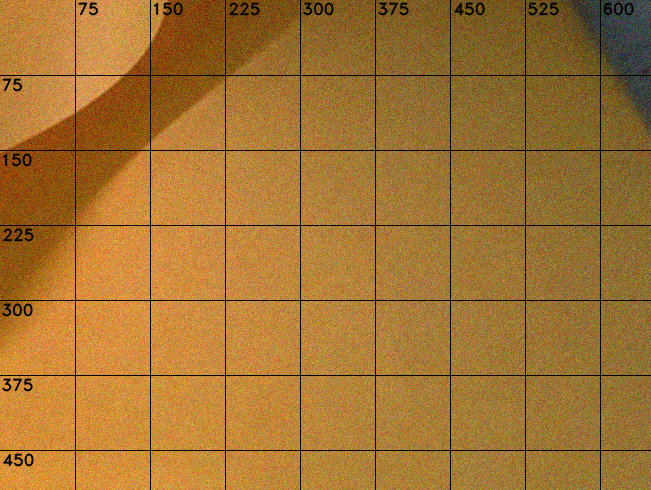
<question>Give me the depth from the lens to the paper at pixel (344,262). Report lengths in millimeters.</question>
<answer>80 millimetres</answer>
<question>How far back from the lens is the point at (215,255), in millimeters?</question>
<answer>85 millimetres</answer>
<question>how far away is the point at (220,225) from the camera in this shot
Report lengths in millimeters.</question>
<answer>85 millimetres</answer>
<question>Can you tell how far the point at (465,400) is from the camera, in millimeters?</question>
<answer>76 millimetres</answer>
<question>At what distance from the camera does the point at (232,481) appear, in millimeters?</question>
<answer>83 millimetres</answer>
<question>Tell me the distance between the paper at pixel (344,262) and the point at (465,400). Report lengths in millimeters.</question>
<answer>15 millimetres</answer>
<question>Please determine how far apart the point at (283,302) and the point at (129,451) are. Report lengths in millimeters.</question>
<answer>21 millimetres</answer>
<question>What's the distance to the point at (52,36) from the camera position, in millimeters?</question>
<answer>92 millimetres</answer>
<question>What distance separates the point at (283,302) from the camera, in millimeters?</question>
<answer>82 millimetres</answer>
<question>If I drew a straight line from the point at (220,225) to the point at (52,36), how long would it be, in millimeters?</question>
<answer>29 millimetres</answer>
